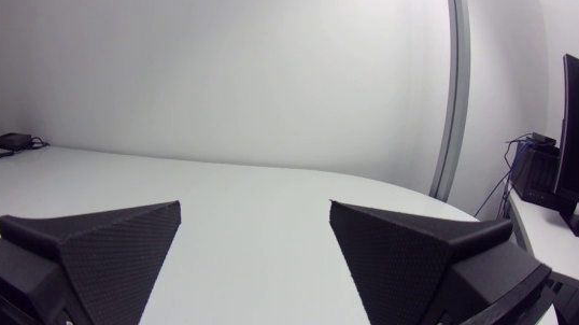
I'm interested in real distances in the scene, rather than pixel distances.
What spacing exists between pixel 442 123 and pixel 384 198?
1.548ft

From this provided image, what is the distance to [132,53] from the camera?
25.23 inches

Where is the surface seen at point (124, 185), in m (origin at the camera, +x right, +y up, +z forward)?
(-0.416, -0.067, 0.520)

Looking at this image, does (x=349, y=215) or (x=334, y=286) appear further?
(x=334, y=286)

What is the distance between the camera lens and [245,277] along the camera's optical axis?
0.319 metres

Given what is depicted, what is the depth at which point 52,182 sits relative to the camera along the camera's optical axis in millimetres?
436

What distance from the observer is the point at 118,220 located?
59mm

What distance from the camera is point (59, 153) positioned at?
2.120 ft

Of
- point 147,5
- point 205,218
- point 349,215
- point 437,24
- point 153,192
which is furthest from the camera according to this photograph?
point 437,24

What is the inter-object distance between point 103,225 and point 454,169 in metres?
0.773

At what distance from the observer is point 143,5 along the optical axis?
0.587m

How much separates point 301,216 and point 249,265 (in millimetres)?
190

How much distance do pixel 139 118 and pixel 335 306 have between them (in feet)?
2.630

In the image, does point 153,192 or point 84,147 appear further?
point 84,147

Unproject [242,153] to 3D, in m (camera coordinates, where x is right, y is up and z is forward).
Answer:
(-0.154, 0.030, 0.797)

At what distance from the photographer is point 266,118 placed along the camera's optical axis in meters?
0.765

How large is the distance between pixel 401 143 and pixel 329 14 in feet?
1.686

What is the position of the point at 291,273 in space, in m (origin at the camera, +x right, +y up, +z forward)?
(0.006, -0.164, 0.336)

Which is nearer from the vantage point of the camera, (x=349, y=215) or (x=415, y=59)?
(x=349, y=215)

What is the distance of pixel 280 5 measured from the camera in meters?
0.644

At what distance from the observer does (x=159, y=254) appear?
84 millimetres

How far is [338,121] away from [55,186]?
87.9 cm

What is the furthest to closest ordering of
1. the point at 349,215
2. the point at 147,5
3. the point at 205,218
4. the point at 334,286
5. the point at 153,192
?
the point at 147,5 → the point at 153,192 → the point at 205,218 → the point at 334,286 → the point at 349,215
